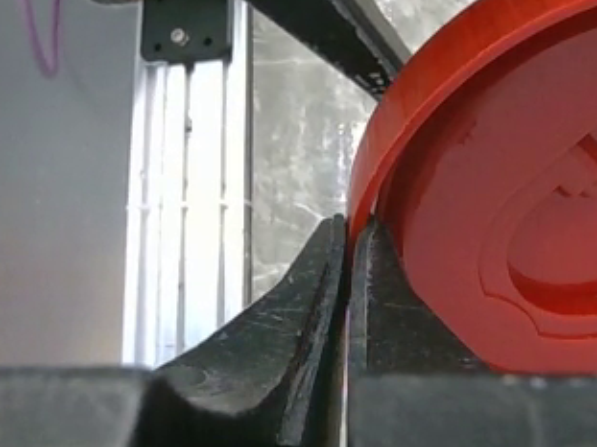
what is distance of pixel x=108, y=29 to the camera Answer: 59.1 centimeters
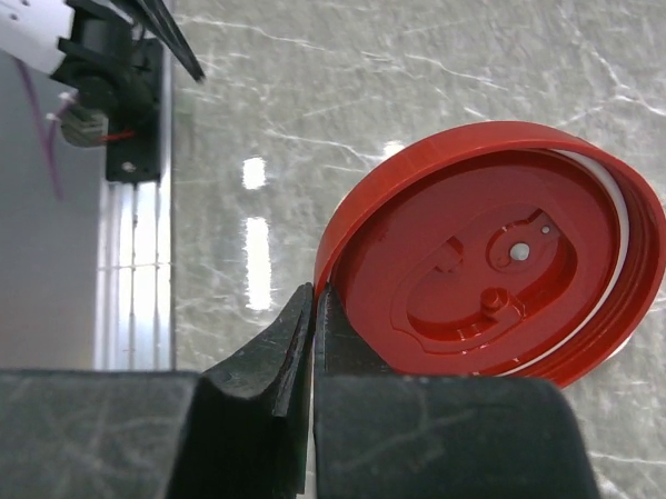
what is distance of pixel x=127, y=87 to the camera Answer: 47.1 centimeters
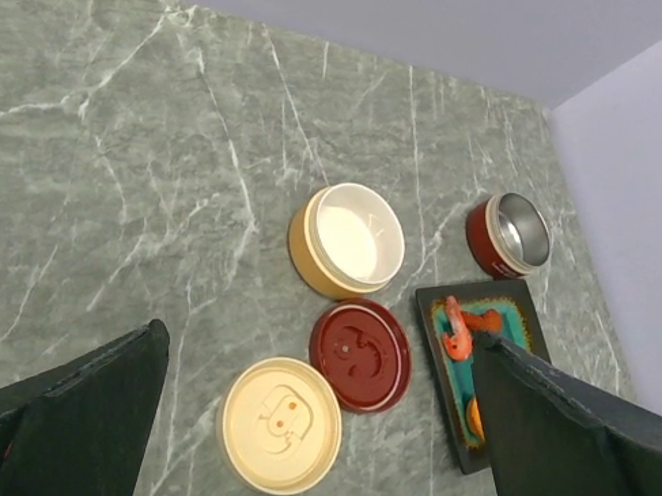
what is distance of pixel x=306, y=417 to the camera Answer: 48.7 centimeters
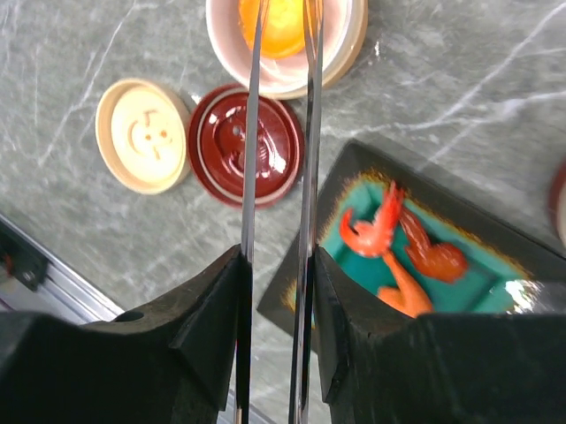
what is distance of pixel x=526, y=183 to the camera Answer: 26.6 centimeters
